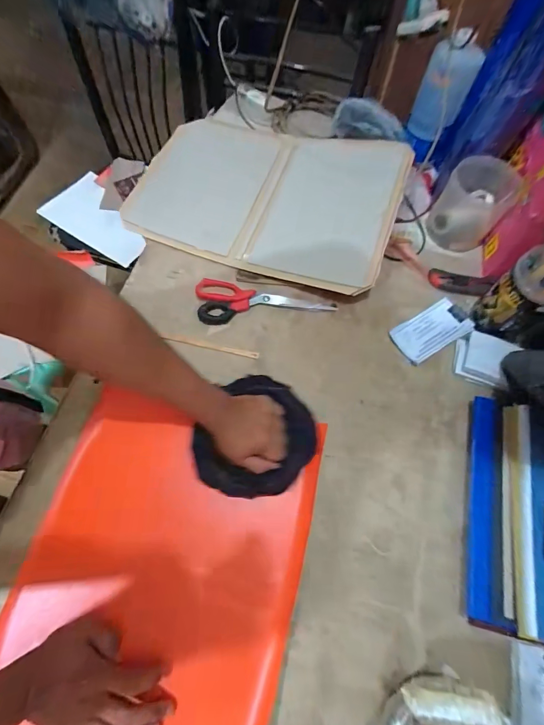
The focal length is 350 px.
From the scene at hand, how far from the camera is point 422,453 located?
0.509 meters

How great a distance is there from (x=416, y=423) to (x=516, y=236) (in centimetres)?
35.9

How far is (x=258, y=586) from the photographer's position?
438 mm

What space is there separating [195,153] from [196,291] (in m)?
0.356

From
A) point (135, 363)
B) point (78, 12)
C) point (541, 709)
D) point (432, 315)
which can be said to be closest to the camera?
point (135, 363)

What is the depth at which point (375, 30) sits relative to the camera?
0.670 m

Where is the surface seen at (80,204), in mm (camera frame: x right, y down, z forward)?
(-613, -505, 1108)

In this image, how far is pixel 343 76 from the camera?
2.481 feet

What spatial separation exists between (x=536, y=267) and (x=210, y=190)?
2.092 feet

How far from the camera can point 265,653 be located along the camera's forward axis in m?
0.406

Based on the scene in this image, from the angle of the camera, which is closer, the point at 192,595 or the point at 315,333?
the point at 192,595

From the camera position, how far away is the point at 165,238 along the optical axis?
63.6cm

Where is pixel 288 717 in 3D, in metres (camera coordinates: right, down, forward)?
(0.019, 0.405, 0.395)

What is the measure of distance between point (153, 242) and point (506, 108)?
0.637 meters

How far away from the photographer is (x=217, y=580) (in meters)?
0.443

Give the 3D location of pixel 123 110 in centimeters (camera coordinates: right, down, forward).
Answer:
(-48.5, -82.2, 113.0)

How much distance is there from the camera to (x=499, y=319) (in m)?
0.544

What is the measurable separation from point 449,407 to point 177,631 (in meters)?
0.473

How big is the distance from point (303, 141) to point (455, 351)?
0.513m

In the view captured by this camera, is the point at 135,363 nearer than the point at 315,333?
Yes

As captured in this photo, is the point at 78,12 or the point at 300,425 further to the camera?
the point at 78,12

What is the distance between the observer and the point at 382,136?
0.664 m

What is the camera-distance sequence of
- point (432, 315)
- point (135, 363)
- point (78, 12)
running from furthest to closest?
point (78, 12) > point (432, 315) > point (135, 363)
